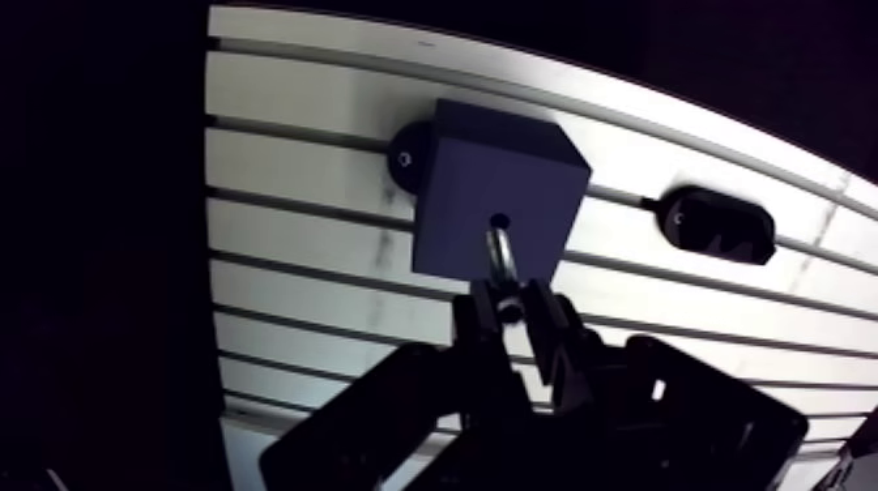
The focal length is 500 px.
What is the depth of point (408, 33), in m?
0.26
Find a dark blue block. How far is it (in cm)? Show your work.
Position in the image: (498, 183)
Opposite edges: (423, 184), (575, 215)
Size in the image = sqrt((575 - 423)^2 + (215 - 184)^2) = 155 px
Actual size ≈ 7.6 cm
Distance = focal length * actual size / size in the image = 500 * 7.6 / 155 = 24.5 cm
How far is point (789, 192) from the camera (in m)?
0.30
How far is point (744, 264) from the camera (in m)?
0.33
